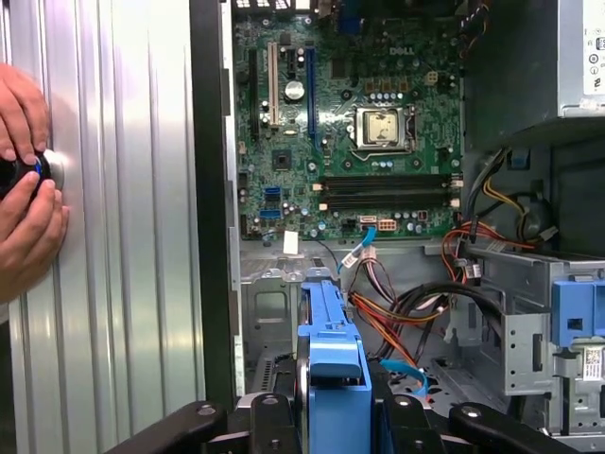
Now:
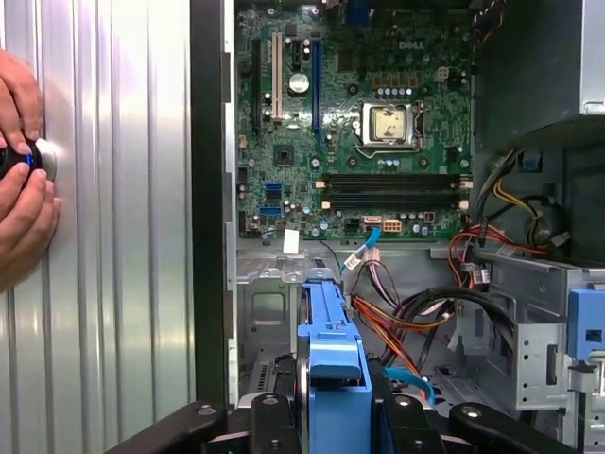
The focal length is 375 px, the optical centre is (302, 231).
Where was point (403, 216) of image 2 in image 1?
[397, 215]
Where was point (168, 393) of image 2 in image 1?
[177, 393]
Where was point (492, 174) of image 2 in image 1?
[482, 173]
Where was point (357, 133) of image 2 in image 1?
[352, 137]
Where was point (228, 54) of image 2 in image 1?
[227, 69]
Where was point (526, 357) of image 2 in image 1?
[513, 345]
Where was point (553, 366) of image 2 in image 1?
[538, 354]
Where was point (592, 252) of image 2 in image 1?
[578, 245]
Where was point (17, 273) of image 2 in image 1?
[30, 279]
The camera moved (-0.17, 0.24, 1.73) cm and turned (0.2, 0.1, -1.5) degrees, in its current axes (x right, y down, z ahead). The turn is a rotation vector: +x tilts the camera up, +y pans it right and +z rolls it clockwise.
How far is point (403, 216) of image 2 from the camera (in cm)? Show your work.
In image 1: (397, 215)
Lens distortion: small
Corrected for the turn = (397, 215) rotated by (-0.2, -0.1, 1.5) degrees = (397, 219)
Disparity in x = 397 - 403 = -6 px, too small to triangulate
Depth ≈ 38.2 cm
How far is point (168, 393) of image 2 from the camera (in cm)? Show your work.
In image 1: (177, 393)
Lens distortion: small
Corrected for the turn = (177, 393) rotated by (-0.2, -0.1, 1.5) degrees = (172, 391)
Disparity in x = 172 - 168 = 4 px, too small to triangulate
Depth ≈ 41.4 cm
